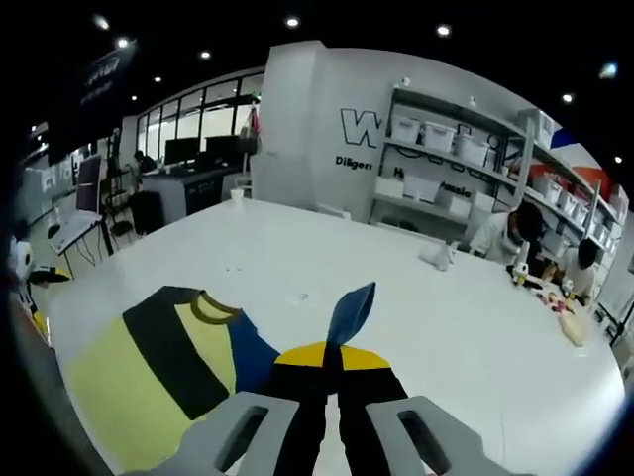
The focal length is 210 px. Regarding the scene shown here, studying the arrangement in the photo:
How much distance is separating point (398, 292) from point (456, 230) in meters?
2.195

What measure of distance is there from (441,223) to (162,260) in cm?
259.3

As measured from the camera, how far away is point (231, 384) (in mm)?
255

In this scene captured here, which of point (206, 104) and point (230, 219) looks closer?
point (230, 219)

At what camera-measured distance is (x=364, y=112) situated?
2128 millimetres

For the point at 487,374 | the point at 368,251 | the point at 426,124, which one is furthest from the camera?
the point at 426,124

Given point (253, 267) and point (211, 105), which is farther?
point (211, 105)

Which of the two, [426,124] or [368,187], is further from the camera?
[368,187]

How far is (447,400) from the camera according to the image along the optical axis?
0.260 m

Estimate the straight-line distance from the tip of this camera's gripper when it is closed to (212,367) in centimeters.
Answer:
29.2

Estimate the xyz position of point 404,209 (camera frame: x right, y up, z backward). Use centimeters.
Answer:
(89.9, 44.9, -233.7)

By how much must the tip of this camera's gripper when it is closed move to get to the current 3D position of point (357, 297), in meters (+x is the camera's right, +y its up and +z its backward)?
(0.009, 0.020, -0.016)

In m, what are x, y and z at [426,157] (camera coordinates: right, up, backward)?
(1.160, 1.074, -2.127)

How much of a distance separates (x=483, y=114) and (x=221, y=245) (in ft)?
7.613

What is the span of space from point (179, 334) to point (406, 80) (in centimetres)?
227.6

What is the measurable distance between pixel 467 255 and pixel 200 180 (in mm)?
2499

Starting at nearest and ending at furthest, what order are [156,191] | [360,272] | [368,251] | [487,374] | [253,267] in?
[487,374], [253,267], [360,272], [368,251], [156,191]

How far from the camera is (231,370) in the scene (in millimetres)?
278

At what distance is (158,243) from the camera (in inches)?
22.64

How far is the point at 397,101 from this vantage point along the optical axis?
1846 mm

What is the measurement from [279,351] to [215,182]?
2414mm

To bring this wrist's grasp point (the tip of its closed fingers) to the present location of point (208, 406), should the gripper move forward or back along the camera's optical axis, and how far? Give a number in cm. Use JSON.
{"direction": "forward", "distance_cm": 8.1}

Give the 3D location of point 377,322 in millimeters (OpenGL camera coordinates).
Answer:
(110, -167, -439)

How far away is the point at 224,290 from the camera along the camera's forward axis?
1.498 feet

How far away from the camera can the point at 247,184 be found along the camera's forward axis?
2451mm

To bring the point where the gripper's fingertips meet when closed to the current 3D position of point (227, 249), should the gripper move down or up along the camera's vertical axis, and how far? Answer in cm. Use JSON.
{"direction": "up", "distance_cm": 5.0}

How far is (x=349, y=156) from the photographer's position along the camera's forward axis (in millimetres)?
2402
